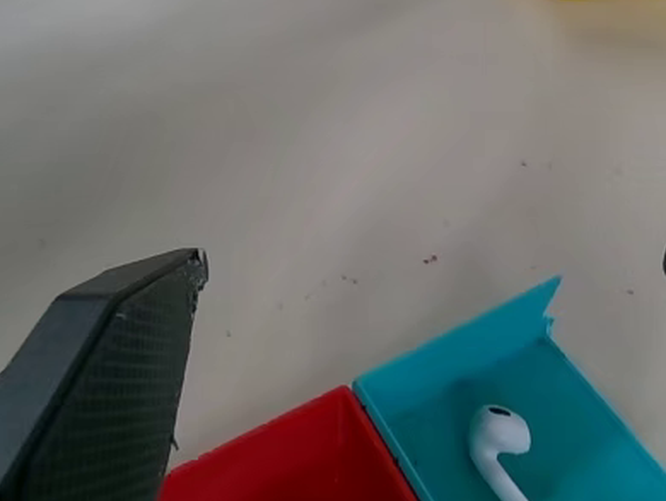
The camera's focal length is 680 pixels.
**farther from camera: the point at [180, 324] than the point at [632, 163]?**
nope

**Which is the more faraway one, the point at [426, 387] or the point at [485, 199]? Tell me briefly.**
The point at [485, 199], I'd say.

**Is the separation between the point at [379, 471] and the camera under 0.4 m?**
yep

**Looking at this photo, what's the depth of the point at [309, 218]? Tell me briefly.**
Somewhere near 0.271 m.

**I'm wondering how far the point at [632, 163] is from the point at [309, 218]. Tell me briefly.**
Approximately 0.144 m.

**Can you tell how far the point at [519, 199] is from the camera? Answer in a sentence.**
The camera is 0.272 m from the point at [519, 199].

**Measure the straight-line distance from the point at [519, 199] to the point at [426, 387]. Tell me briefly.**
Around 0.103 m, point to point.

